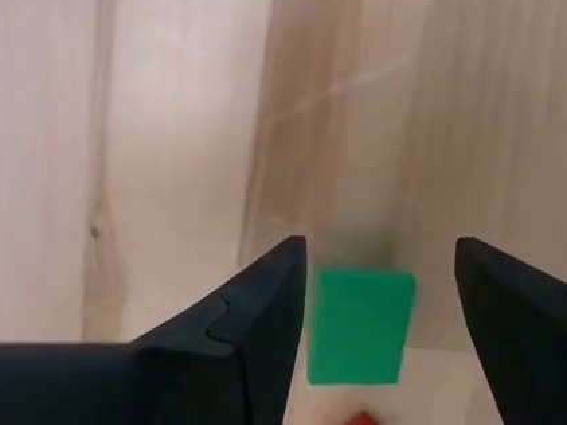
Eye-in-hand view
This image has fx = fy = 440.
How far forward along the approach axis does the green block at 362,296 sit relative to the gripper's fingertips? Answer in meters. 0.018 meters
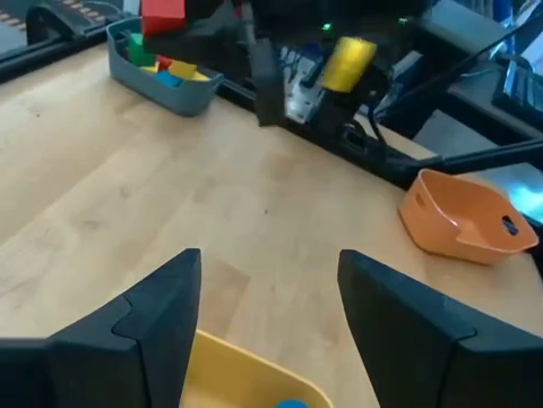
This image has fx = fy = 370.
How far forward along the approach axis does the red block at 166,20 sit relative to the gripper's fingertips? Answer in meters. 0.209 meters
